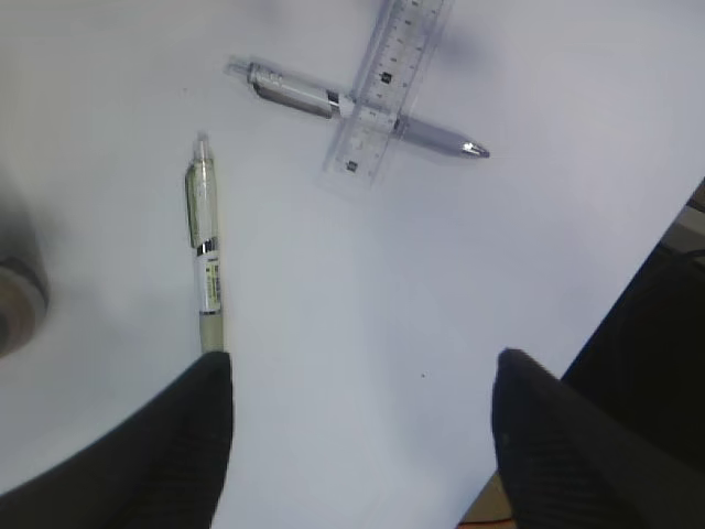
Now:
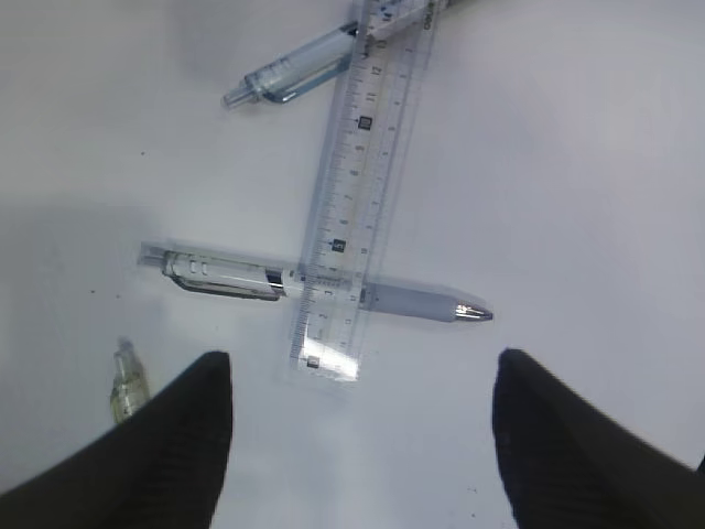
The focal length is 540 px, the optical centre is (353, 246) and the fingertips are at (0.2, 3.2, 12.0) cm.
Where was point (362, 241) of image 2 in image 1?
[404, 77]
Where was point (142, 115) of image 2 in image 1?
out of view
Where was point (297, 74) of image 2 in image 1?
out of view
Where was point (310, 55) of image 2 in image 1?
out of view
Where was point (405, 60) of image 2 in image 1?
out of view
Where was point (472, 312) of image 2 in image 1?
[474, 148]
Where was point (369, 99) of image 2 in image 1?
out of view
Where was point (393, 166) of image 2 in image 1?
[437, 23]
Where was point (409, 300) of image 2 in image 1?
[431, 130]
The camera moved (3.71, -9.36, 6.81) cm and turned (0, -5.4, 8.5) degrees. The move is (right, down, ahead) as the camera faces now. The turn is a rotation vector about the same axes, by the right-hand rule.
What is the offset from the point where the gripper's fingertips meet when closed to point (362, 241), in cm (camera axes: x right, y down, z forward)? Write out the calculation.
Match in image 1: (404, 77)
Lens distortion: small
With the camera's turn undone = (404, 77) rotated by (0, 5.4, -8.5) degrees = (430, 66)
Shift in y = 66 - 241 = -175 px
Pixels from centre = 66 - 246 = -180 px
Depth = (focal length * move down - pixels from centre * move ahead) / shift = (540 * (-9.36) - (-180) * 6.81) / (-175) = (-5054.4 - (-1225.8)) / (-175) = -3828.6 / (-175) = 21.9 cm
Right of the camera = (x - centre x) * depth / focal length = (362 - 353) * 21.9 / 540 = 0.4 cm
Down from the camera = (y - centre y) * depth / focal length = (241 - 246) * 21.9 / 540 = -0.2 cm
Offset = (right, down, depth) - fingertips = (0.4, -0.2, 21.9) - (0.2, 3.2, 12.0) = (0.2, -3.4, 9.9) cm
Would closing now pinch that exact spot? no
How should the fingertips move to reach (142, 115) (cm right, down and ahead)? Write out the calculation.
Match in image 1: out of view, so can't triangulate
Estimated depth ≈ 22.6 cm
Right of the camera = (x - centre x) * depth / focal length = (142 - 353) * 22.6 / 540 = -8.8 cm
Down from the camera = (y - centre y) * depth / focal length = (115 - 246) * 22.6 / 540 = -5.5 cm
Offset = (right, down, depth) - fingertips = (-8.8, -5.5, 22.6) - (0.2, 3.2, 12.0) = (-9.0, -8.7, 10.6) cm
Would closing now pinch that exact spot? no
